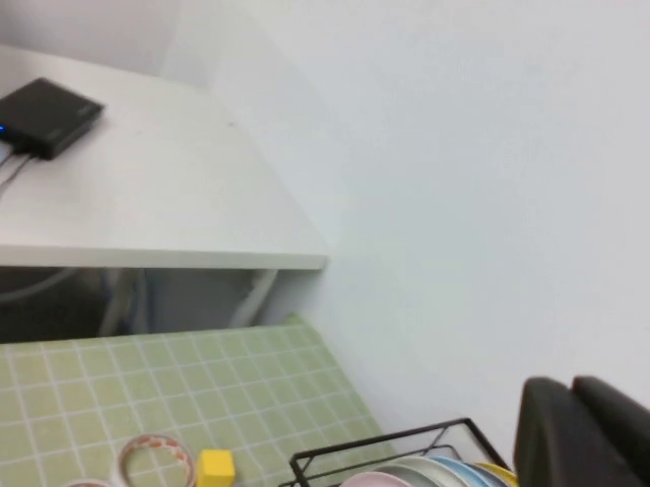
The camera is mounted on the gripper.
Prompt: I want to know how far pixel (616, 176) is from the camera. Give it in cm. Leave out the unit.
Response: 67.2

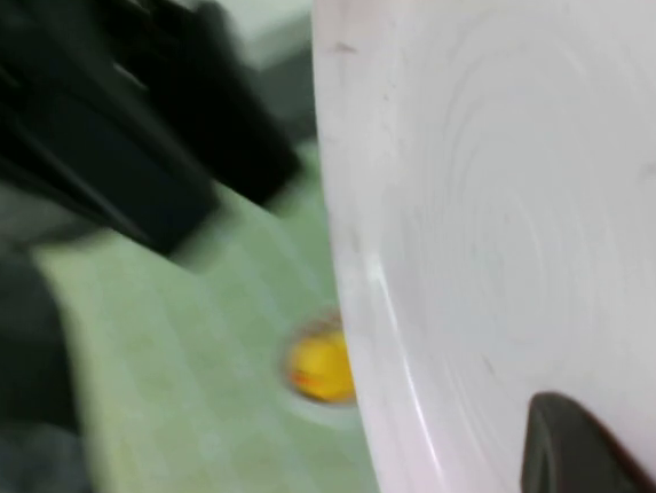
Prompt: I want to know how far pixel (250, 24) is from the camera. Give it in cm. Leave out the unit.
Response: 68.9

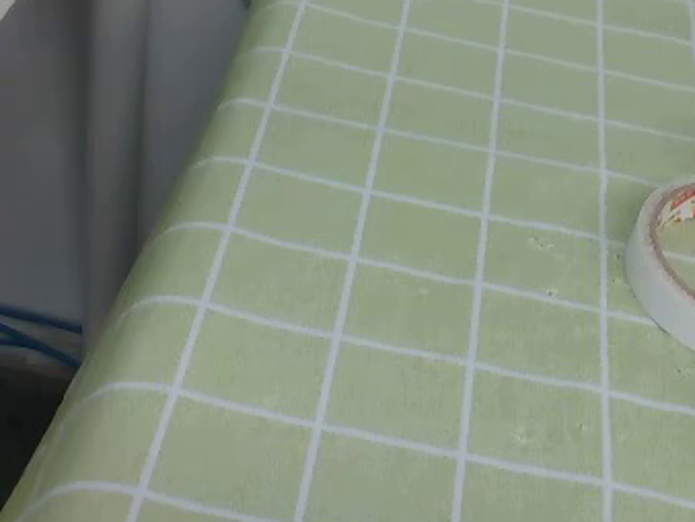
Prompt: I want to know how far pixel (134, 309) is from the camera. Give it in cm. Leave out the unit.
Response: 45.0

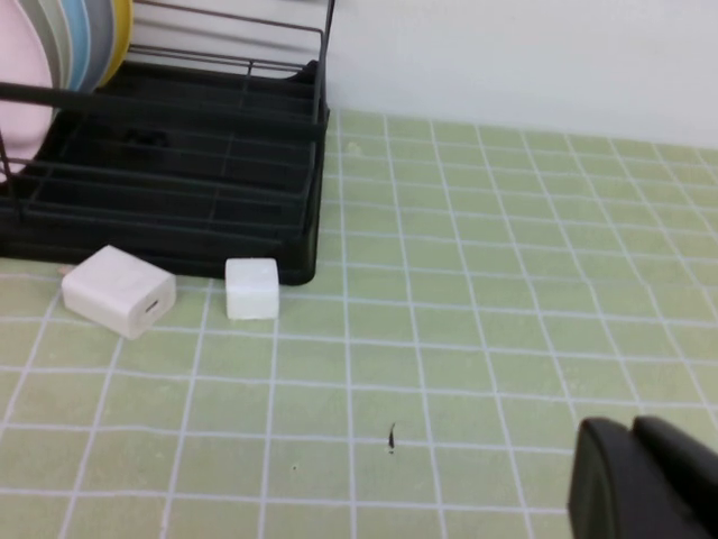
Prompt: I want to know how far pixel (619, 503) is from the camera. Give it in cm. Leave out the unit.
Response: 8.9

